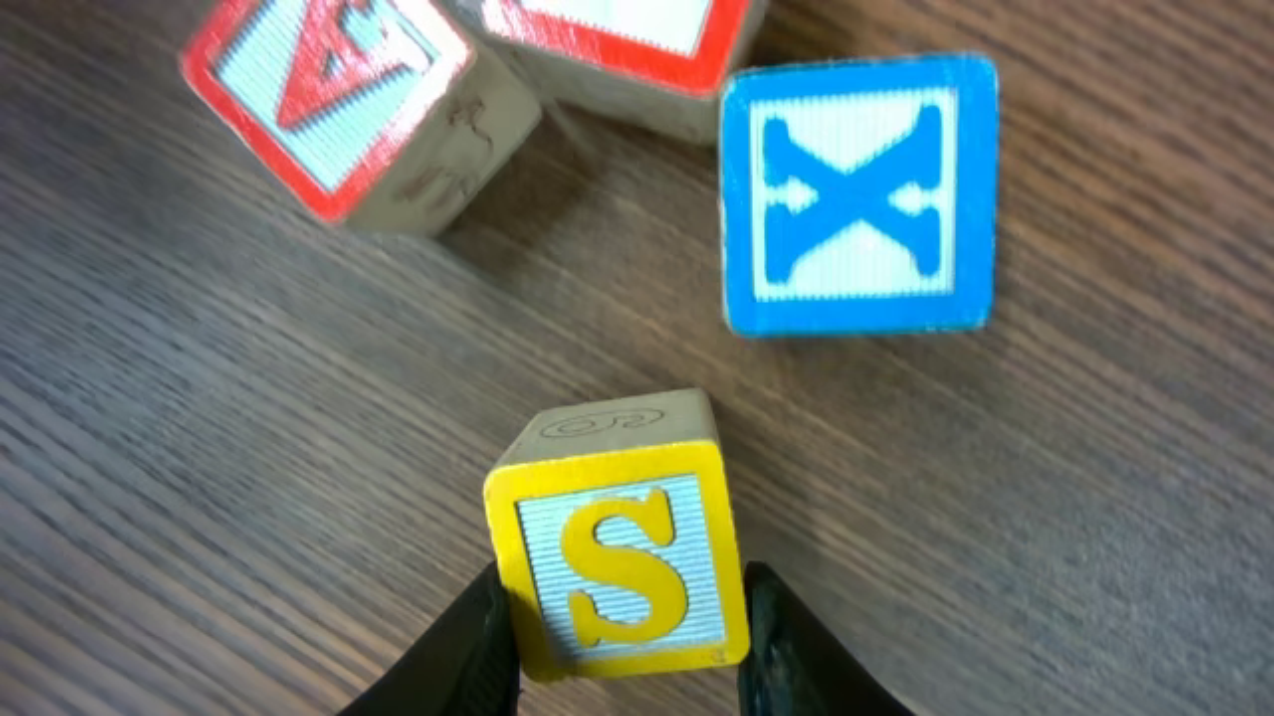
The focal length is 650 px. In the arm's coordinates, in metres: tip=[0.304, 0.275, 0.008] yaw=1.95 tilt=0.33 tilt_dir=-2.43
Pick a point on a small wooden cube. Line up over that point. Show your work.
Small wooden cube: pixel (383, 112)
Where the gripper would land: (629, 592)
Offset right in the picture ~ -0.030 m
Offset up in the picture ~ 0.067 m
Picture right, in the arm's axes = (cos(yaw), sin(yaw)) = (cos(1.95), sin(1.95)) = (-0.370, 0.929)
Picture up, in the arm's axes = (-sin(yaw), cos(yaw)) = (-0.929, -0.370)
Move = offset right * picture right + offset up * picture up = -0.030 * (-0.370, 0.929) + 0.067 * (-0.929, -0.370) = (-0.051, -0.053) m
New position = tip + move = (0.304, 0.275) + (-0.051, -0.053) = (0.253, 0.222) m
Length of the move = sqrt((-0.051)**2 + (-0.053)**2) = 0.074 m
Lined up before the move (within 0.02 m)? 0.074 >= 0.02, so no
